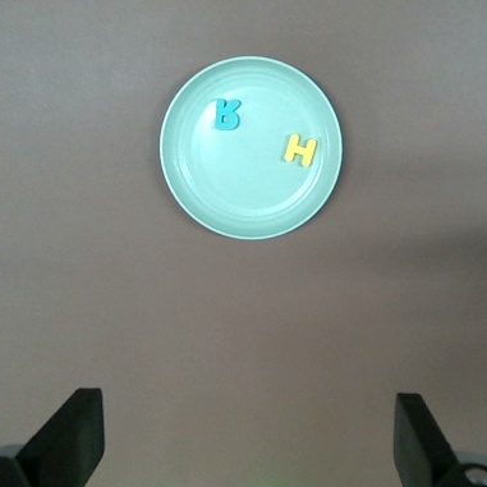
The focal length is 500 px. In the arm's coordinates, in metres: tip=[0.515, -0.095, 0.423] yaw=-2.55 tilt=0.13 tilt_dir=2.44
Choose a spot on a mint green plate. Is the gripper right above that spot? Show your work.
Mint green plate: pixel (251, 205)
Going straight down, the gripper lands at: (259, 208)
Offset right in the picture ≈ -0.009 m
Offset up in the picture ≈ 0.004 m
Picture right, in the arm's axes = (cos(yaw), sin(yaw)) = (cos(-2.55), sin(-2.55)) = (-0.830, -0.558)
Picture up, in the arm's axes = (-sin(yaw), cos(yaw)) = (0.558, -0.830)
Move = offset right · picture right + offset up · picture up = -0.009 · (-0.830, -0.558) + 0.004 · (0.558, -0.830) = (0.010, 0.002) m
Target = tip + move = (0.515, -0.095) + (0.010, 0.002) = (0.525, -0.093) m
Length of the move = √(0.010² + 0.002²) = 0.010 m
Lined up (within 0.02 m)? 0.010 < 0.02, so yes
